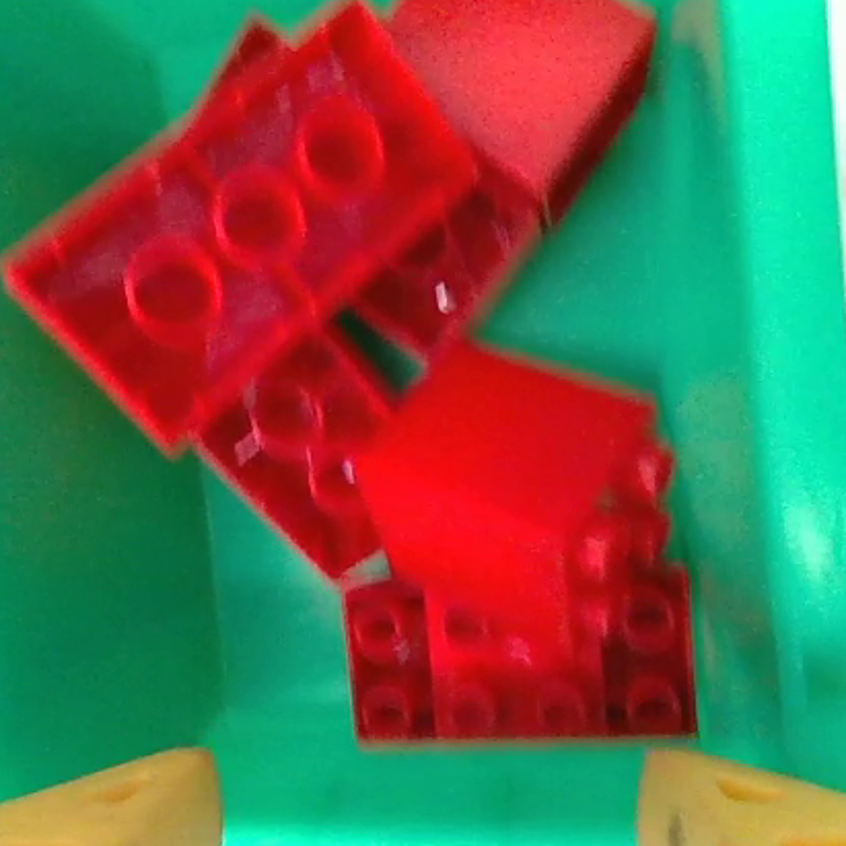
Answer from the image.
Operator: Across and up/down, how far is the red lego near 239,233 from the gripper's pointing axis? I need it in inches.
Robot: 1 inch to the left, 2 inches up
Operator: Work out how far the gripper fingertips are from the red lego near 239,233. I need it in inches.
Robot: roughly 3 inches
